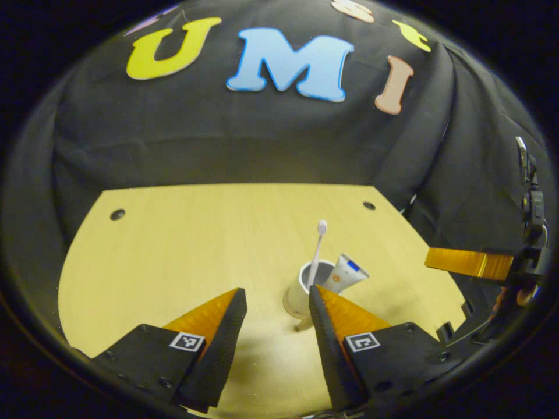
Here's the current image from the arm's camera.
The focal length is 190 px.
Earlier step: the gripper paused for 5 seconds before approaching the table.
Compute the norm of the vector from the desktop at [181, 244] to the surface at [392, 222]. Measure in centimetres. No need to be exact.
72 cm
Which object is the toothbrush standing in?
The toothbrush is standing in a cup.
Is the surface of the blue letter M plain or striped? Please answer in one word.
Plain
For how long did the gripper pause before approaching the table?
5 seconds
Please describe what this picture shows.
A fisheye view shows a two-fingered gripper above a light wooden table holding a cup with a toothbrush and a tube, in front of a dark curtain decorated with colourful letters.
